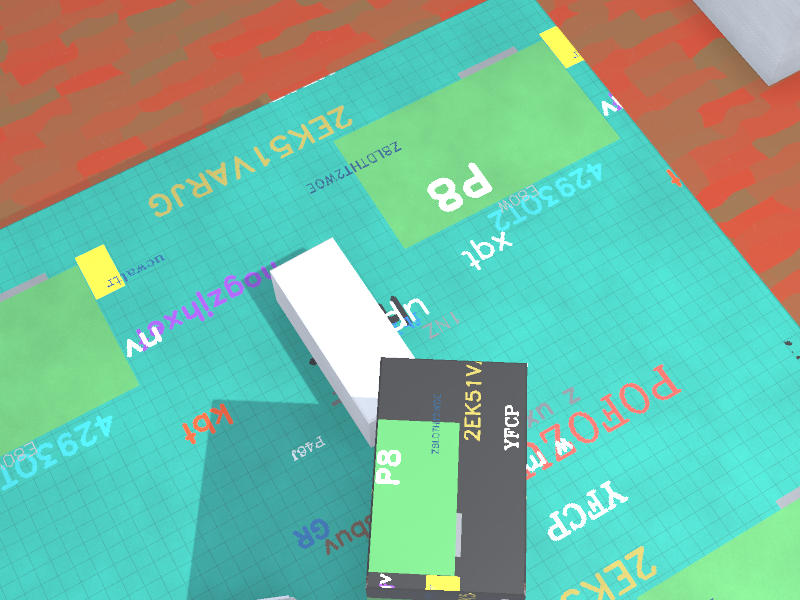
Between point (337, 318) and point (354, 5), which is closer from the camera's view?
point (337, 318)

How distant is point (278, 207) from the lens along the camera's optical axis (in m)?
0.73

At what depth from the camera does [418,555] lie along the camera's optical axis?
468 millimetres

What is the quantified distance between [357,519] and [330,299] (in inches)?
4.66

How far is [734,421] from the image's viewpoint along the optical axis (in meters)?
0.67

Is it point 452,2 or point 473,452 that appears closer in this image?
point 473,452

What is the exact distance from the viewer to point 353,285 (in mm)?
664

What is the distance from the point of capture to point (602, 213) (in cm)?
72.7

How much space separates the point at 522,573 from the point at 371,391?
0.628ft

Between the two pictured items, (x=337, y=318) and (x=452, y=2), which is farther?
(x=452, y=2)

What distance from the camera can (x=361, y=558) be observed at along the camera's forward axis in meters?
0.64

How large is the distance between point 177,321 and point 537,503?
8.97 inches

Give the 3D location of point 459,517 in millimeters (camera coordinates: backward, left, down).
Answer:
(-474, -23, 85)

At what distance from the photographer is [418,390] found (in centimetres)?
49.8

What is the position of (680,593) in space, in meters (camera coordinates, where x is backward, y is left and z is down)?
(-0.625, -0.144, 0.150)

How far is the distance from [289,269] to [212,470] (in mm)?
117

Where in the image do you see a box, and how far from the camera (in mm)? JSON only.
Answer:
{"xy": [449, 481], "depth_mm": 481}

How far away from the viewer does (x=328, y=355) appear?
2.119 ft
